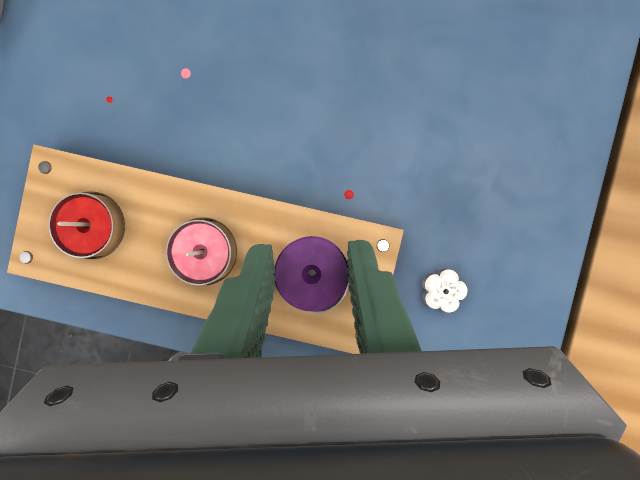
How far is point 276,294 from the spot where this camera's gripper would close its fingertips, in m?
0.060

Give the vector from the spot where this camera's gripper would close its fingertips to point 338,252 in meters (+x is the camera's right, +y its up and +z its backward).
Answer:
(0.013, 0.004, 0.003)

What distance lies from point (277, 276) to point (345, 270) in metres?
0.031

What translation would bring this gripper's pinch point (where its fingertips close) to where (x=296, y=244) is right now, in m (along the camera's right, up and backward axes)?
(-0.007, 0.008, 0.003)

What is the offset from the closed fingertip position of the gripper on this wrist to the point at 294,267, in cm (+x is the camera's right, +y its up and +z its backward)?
(-0.7, -0.3, 0.2)

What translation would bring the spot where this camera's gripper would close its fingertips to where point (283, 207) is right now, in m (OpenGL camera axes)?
(-0.018, 0.029, -0.050)

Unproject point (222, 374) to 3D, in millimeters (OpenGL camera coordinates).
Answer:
(-20, -27, -72)

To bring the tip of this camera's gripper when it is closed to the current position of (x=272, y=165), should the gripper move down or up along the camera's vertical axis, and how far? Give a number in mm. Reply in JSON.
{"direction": "up", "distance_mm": 58}

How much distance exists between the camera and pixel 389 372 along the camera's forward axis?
7.0 centimetres

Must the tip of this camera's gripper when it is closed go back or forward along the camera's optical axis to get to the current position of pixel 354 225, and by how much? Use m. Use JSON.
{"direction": "forward", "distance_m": 0.049}

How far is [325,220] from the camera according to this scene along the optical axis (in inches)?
8.39

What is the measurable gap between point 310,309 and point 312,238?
32mm

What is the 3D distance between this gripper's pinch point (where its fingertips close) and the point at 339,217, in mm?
57

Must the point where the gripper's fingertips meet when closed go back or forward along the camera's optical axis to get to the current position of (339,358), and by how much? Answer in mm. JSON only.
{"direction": "back", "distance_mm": 89}

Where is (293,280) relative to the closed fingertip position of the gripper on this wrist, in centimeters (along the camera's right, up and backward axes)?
(-0.8, -0.9, 0.2)

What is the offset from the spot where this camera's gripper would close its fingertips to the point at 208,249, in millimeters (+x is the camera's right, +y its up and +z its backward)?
(-61, 4, -44)

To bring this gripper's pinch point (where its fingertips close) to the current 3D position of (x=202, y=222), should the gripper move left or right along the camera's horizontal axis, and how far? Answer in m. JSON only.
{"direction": "left", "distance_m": 0.069}

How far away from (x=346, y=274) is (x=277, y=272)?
0.031 m

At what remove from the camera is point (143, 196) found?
21.4 centimetres

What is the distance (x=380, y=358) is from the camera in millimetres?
74
